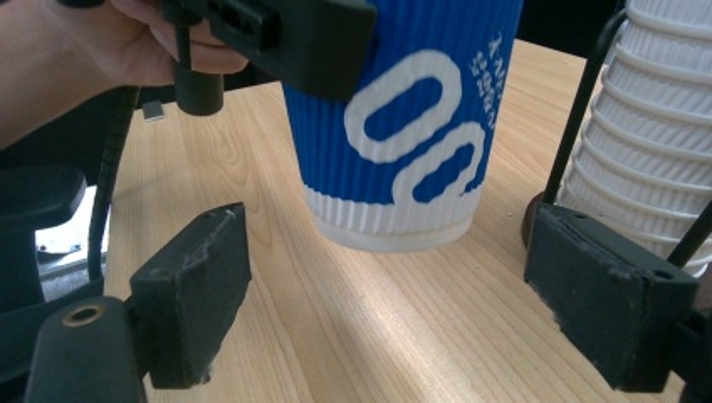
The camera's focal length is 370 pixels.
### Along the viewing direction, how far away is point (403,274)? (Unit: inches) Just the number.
8.4

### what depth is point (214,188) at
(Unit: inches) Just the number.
11.6

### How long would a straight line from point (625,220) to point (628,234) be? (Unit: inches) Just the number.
0.3

